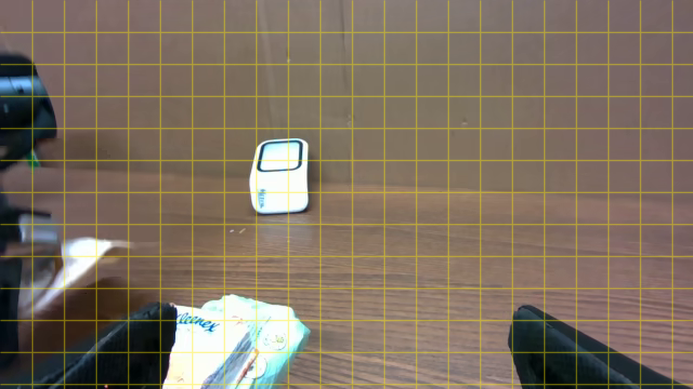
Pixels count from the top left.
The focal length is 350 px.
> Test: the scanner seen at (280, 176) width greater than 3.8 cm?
Yes
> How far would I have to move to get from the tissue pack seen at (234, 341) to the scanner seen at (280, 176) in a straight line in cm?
38.9 cm
